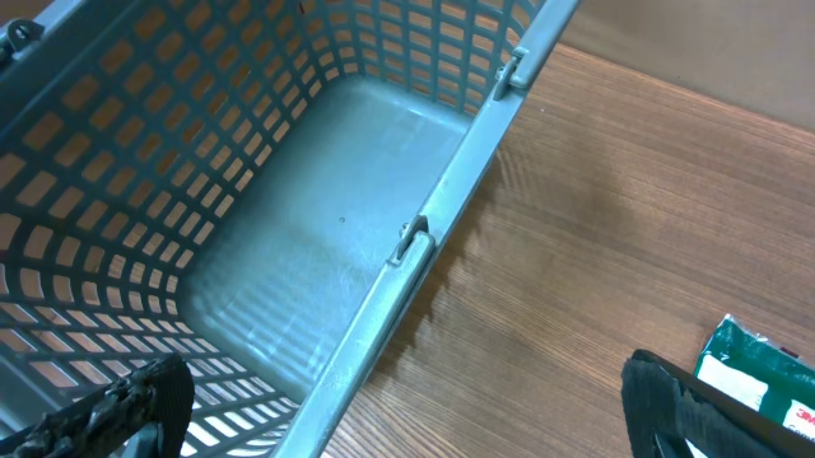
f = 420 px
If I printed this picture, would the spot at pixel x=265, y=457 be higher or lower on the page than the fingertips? lower
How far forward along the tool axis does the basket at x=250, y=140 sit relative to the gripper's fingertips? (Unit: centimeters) 37.6 cm
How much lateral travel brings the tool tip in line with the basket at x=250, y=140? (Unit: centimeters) 17.4 cm left
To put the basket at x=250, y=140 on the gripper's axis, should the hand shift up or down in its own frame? down
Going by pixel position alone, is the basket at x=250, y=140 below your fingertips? no
